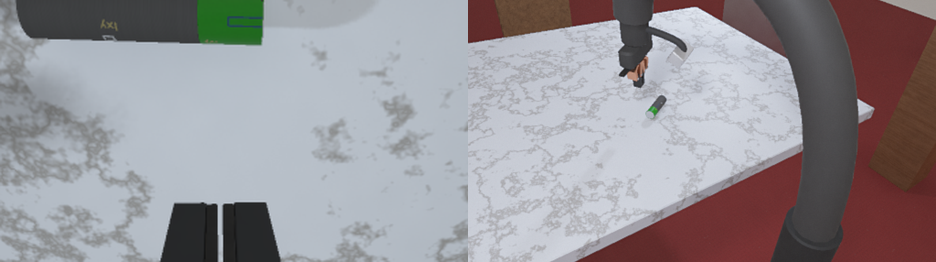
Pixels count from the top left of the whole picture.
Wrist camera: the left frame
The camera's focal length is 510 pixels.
Say whether the arm needs to shift left or right to align with the battery.
A. left
B. right
A
How far in front of the tool tip does the battery sit along the gripper's pointing direction, ignoring sideways offset?
A. 5.6 centimeters
B. 3.1 centimeters
A
